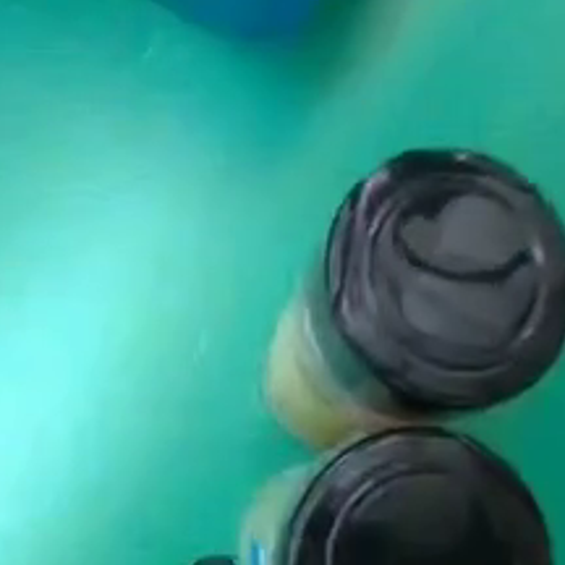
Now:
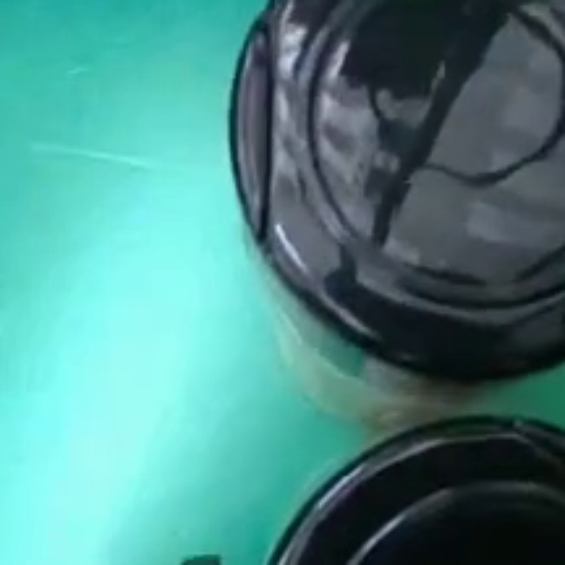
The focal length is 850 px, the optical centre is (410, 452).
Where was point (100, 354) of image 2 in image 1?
[125, 353]
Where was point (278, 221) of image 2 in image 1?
[347, 291]
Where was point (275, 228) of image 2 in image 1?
[345, 296]
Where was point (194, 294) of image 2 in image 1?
[205, 323]
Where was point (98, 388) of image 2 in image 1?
[117, 378]
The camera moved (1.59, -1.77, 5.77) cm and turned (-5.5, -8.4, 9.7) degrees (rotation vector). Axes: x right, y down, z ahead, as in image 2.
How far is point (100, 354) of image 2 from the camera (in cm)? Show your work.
In image 1: (125, 353)
Lens distortion: small
With the camera's turn undone = (125, 353) rotated by (5.5, 8.4, -9.7) degrees = (236, 313)
Parallax in x = 236 - 100 = 136 px
Pixels from centre = 236 - 410 = -174 px
Depth = (focal length · move right - pixels from centre · move ahead) / parallax = (850 · 1.59 - (-174) · 5.77) / 136 = (1351.5 - (-1003.98)) / 136 = 2355.48 / 136 = 17.3 cm
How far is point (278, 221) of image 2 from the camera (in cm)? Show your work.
In image 1: (347, 291)
Lens distortion: small
With the camera's turn undone = (347, 291) rotated by (5.5, 8.4, -9.7) degrees = (438, 208)
Parallax in x = 438 - 278 = 160 px
Pixels from centre = 438 - 410 = 28 px
Depth = (focal length · move right - pixels from centre · move ahead) / parallax = (850 · 1.59 - 28 · 5.77) / 160 = (1351.5 - 161.56) / 160 = 1189.94 / 160 = 7.4 cm
